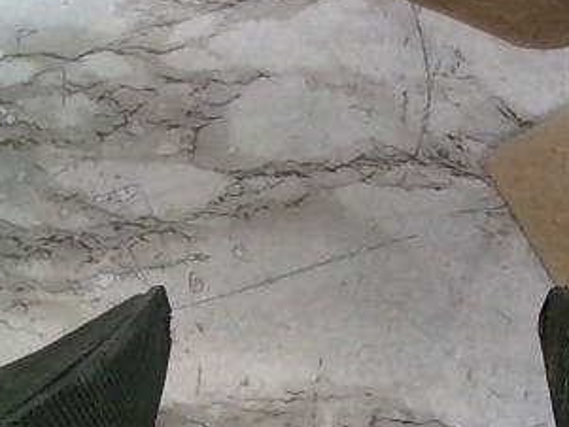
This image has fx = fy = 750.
Q: Report the depth value at the spot at pixel 564,170.
A: 31.6 centimeters
Q: how far the spot at pixel 537,418 from the spot at pixel 564,170
A: 10.7 centimeters
Q: Which one is deeper in the image, the spot at pixel 206,42 or the spot at pixel 537,418?
A: The spot at pixel 206,42
Q: Estimate, in the real 3D scene, the distance from the spot at pixel 344,250 to the spot at pixel 101,152.
A: 11.4 centimeters
Q: Along the viewing direction, how far away is the spot at pixel 568,25?
A: 33.7 centimeters
Q: please estimate depth for the spot at pixel 67,165
A: 33.0 centimeters
Q: Need depth of the spot at pixel 101,152 from the camera.
A: 33.2 centimeters
Q: camera to the spot at pixel 344,250 distance pls
A: 31.5 centimeters
